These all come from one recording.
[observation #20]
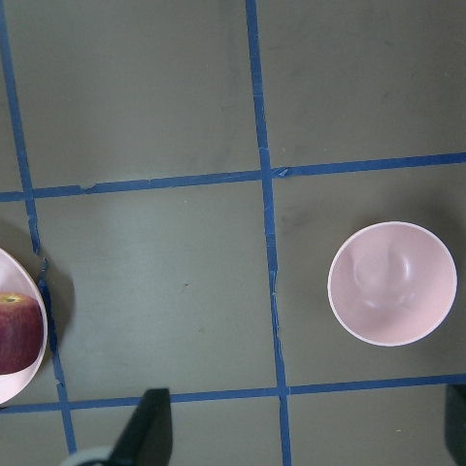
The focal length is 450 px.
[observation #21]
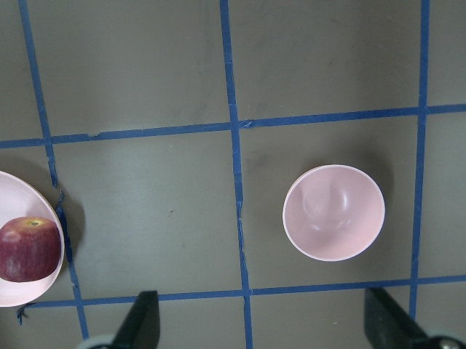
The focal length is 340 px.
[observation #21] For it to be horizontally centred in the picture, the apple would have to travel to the right.
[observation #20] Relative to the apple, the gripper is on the right.
